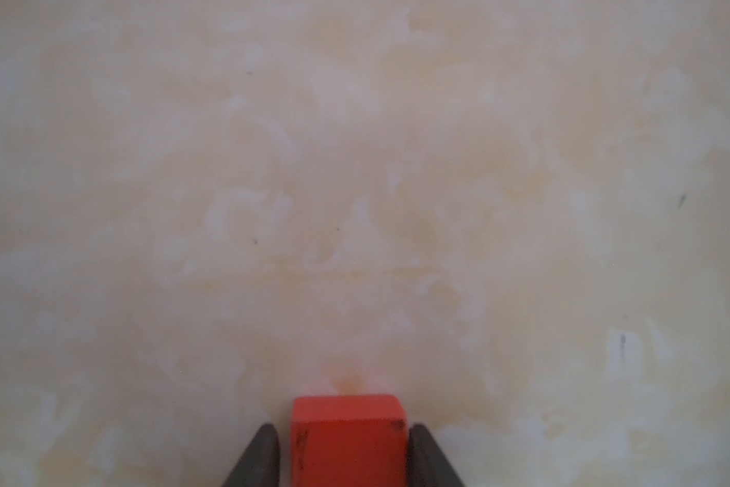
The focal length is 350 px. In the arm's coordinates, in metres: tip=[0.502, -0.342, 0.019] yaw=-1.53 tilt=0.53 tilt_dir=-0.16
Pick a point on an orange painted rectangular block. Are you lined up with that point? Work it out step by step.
Orange painted rectangular block: pixel (348, 431)
Going straight down, the gripper lands at: (343, 441)
Offset right in the picture ~ 0.000 m
Offset up in the picture ~ 0.006 m
Picture right, in the arm's axes = (cos(yaw), sin(yaw)) = (cos(-1.53), sin(-1.53)) = (0.041, -0.999)
Picture up, in the arm's axes = (-sin(yaw), cos(yaw)) = (0.999, 0.041)
Move = offset right * picture right + offset up * picture up = 0.000 * (0.041, -0.999) + 0.006 * (0.999, 0.041) = (0.006, 0.000) m
New position = tip + move = (0.502, -0.342) + (0.006, 0.000) = (0.508, -0.342) m
Distance to move = sqrt(0.006**2 + 0.000**2) = 0.006 m
Lined up (within 0.02 m)? 0.006 < 0.02, so yes
